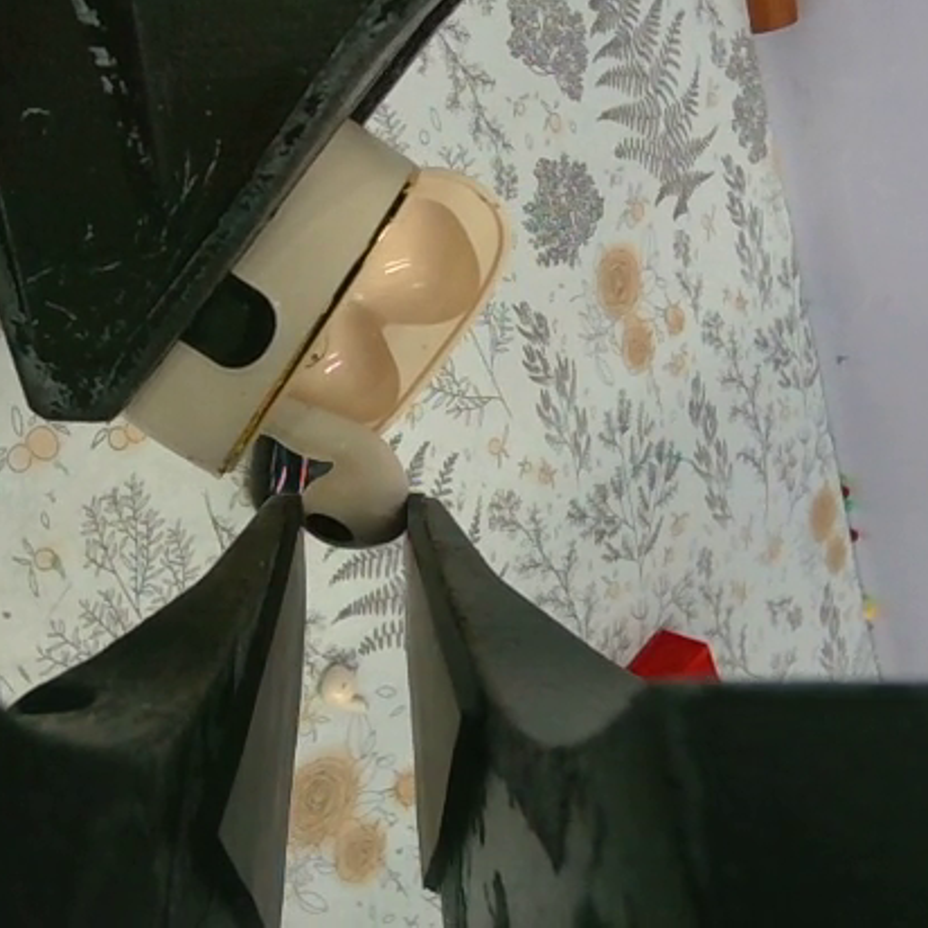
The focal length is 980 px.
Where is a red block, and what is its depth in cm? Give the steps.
Location: (670, 652)
Opposite edges: (638, 655), (710, 655)
Size in the image = 710 - 638 = 72 px
True size ~ 4.1 cm
Depth = focal length * true size / size in the image = 980 * 4.1 / 72 = 55.8 cm
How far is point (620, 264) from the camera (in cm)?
54.5
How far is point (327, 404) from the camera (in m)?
0.149
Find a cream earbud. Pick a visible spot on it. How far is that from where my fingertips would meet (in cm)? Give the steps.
Where the fingertips would meet: pixel (353, 518), depth ~ 14.9 cm
Cream earbud: pixel (359, 494), depth ~ 14.0 cm
Forward = object depth - fingertip depth = 14.0 - 14.9 = -0.9 cm
Right of the fingertips ~ 0.1 cm
Down from the fingertips ~ -0.5 cm
Total distance = sqrt(forward**2 + right**2 + down**2) = sqrt((-0.9)**2 + 0.1**2 + (-0.5)**2) = 1.0 cm
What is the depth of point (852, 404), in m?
0.711
